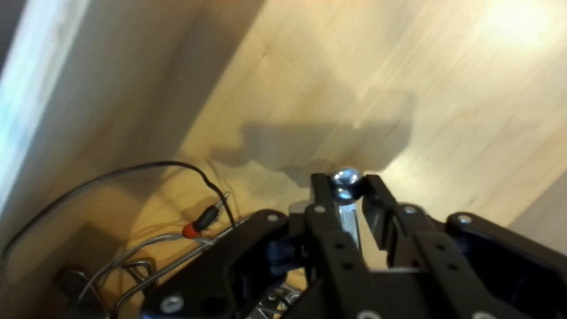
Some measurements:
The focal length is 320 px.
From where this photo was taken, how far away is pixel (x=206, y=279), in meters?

0.089

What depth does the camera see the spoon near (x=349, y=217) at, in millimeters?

169

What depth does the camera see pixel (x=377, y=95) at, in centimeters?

17.6

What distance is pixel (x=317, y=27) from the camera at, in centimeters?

16.7

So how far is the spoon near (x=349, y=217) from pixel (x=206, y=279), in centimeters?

9.7

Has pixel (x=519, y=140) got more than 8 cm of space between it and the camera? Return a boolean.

True

